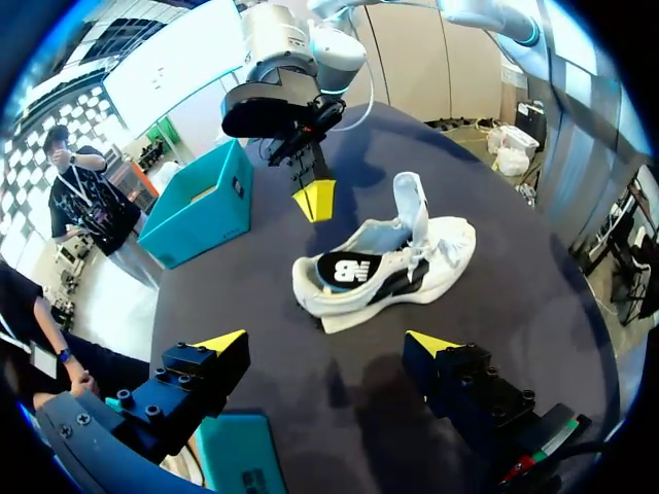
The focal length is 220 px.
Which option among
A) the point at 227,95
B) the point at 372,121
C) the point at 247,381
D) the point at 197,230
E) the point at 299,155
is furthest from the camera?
the point at 372,121

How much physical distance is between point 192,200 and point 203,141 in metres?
2.019

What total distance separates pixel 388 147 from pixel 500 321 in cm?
53.7

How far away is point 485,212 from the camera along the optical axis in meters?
0.354

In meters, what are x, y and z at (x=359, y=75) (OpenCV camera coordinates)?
(0.313, -1.705, 1.574)

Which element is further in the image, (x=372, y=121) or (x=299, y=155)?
(x=372, y=121)

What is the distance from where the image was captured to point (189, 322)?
39.2 cm

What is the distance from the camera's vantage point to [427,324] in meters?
0.278

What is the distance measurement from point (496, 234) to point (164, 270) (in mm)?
859

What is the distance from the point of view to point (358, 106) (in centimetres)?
88.6

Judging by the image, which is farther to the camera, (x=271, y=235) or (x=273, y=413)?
(x=271, y=235)

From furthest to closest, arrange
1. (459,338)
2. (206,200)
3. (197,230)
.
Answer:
(197,230) → (206,200) → (459,338)

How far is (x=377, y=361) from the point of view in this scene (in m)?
0.269

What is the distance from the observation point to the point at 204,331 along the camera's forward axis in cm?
36.9

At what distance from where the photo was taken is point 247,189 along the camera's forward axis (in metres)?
0.590

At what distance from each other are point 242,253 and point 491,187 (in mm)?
600

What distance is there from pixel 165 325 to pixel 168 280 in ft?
0.491

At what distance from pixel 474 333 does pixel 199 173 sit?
3.019ft

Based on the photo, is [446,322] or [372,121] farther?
[372,121]

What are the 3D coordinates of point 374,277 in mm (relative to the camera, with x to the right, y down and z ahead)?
(53, 28, 240)

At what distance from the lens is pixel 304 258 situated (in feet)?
0.852

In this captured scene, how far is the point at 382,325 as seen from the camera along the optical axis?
0.977 ft

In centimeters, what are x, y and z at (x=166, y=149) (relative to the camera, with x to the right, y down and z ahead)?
(-458.7, -292.3, 442.5)
